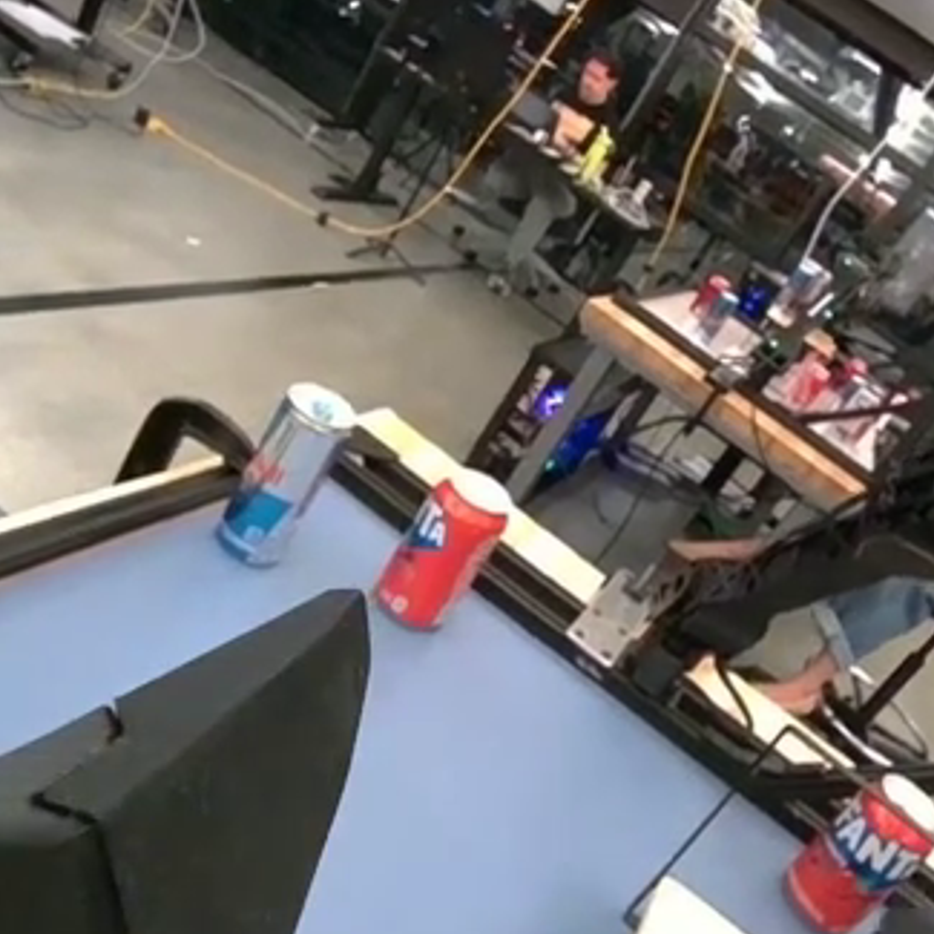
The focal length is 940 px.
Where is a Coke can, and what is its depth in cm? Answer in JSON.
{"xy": [863, 857], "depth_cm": 68.3}
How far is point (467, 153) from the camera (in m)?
4.835
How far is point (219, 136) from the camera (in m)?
4.580
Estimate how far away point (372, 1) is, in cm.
474.0
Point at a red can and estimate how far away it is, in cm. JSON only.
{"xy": [461, 518], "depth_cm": 71.4}
